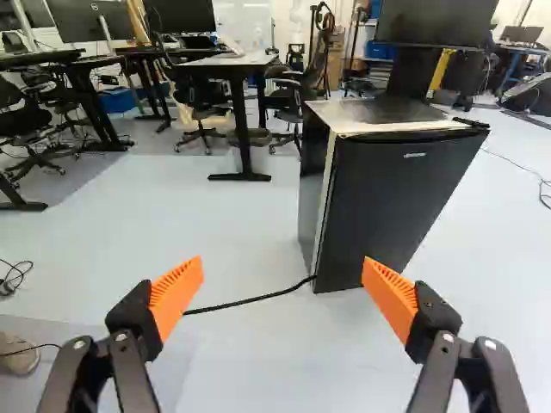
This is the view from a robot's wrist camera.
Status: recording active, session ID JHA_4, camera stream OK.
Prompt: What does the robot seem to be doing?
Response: Approaching a mini fridge

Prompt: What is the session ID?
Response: The session ID is JHA_4.

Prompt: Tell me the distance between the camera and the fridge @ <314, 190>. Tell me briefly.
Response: The depth at the fridge @ <314, 190> is 0.820 meters.

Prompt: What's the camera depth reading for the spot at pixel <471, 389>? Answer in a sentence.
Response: Along the camera's viewing axis, the spot at pixel <471, 389> is 0.097 meters out.

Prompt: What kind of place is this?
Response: An office or lab workspace

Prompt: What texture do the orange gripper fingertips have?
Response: Ridged, with parallel lines

